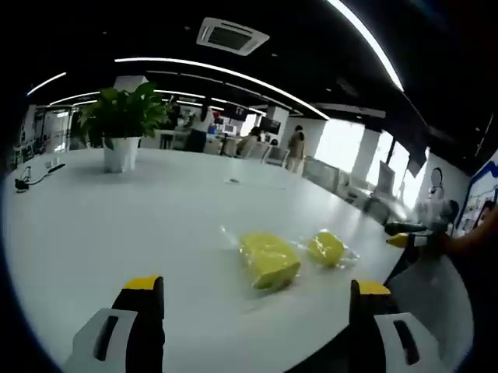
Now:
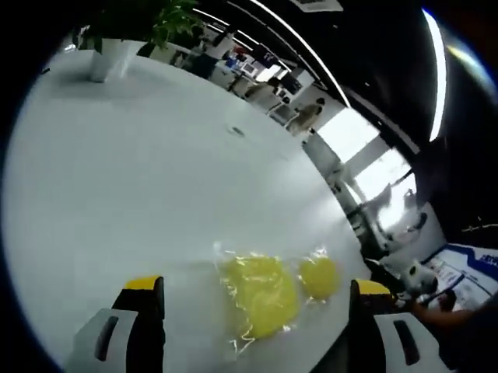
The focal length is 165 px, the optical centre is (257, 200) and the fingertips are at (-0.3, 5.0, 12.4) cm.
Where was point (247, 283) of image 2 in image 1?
[252, 246]
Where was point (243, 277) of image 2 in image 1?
[247, 244]
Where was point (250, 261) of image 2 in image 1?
[253, 236]
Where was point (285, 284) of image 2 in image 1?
[284, 245]
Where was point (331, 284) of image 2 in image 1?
[338, 252]
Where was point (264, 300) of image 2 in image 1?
[267, 254]
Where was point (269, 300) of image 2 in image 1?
[272, 254]
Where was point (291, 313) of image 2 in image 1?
[293, 260]
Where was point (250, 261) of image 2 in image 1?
[252, 236]
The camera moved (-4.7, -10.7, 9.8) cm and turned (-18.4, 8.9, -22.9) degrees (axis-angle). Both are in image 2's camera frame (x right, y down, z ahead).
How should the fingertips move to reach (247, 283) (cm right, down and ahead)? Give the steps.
In image 1: (252, 246)
Lens distortion: small
Corrected for the turn = (252, 246) rotated by (18.4, -8.9, 22.9) degrees = (220, 183)
Disparity in y = 183 - 283 = -100 px
Pixels from centre = 183 - 200 = -17 px
Depth = (focal length · move down - pixels from centre · move ahead) / disparity = (165 · (-10.7) - (-17) · 9.8) / (-100) = (-1765.5 - (-166.6)) / (-100) = -1598.9 / (-100) = 16.0 cm
Right of the camera ≈ -1.0 cm
Down from the camera ≈ 8.9 cm
From the fingertips = (right, down, depth) - fingertips = (-1.0, 8.9, 16.0) - (-0.3, 5.0, 12.4) = (-0.7, 3.9, 3.6) cm
Between the fingers? no
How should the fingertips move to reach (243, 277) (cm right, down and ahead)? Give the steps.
In image 1: (247, 244)
Lens distortion: small
Corrected for the turn = (247, 244) rotated by (18.4, -8.9, 22.9) degrees = (216, 179)
Disparity in y = 179 - 277 = -98 px
Pixels from centre = 179 - 200 = -21 px
Depth = (focal length · move down - pixels from centre · move ahead) / disparity = (165 · (-10.7) - (-21) · 9.8) / (-98) = (-1765.5 - (-205.8)) / (-98) = -1559.7 / (-98) = 15.9 cm
Right of the camera ≈ -1.5 cm
Down from the camera ≈ 8.0 cm
From the fingertips = (right, down, depth) - fingertips = (-1.5, 8.0, 15.9) - (-0.3, 5.0, 12.4) = (-1.2, 3.0, 3.5) cm
Between the fingers? no
